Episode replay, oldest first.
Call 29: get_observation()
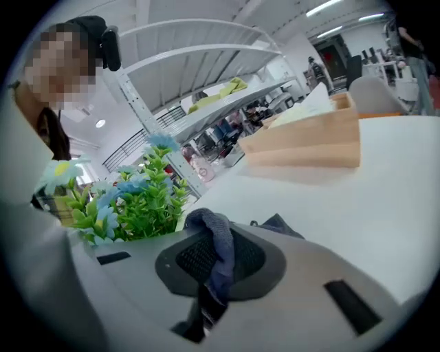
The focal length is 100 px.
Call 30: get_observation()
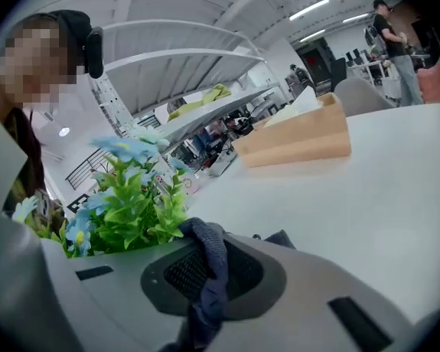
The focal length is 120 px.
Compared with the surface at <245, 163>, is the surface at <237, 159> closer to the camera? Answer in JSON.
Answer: {"value": false}
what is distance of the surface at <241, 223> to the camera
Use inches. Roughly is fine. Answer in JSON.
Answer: {"value_in": 7}
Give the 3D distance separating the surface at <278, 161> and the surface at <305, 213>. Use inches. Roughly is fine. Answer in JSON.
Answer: {"value_in": 5}
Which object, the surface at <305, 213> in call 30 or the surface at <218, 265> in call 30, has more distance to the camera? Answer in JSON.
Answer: {"value": "surface at <305, 213> in call 30"}
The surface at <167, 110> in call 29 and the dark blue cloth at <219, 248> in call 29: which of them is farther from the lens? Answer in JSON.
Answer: {"value": "surface at <167, 110> in call 29"}
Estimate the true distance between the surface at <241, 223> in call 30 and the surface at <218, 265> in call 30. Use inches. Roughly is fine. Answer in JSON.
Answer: {"value_in": 4}
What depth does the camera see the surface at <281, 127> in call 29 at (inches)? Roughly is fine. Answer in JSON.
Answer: {"value_in": 6}
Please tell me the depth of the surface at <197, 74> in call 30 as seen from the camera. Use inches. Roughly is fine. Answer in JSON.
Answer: {"value_in": 35}
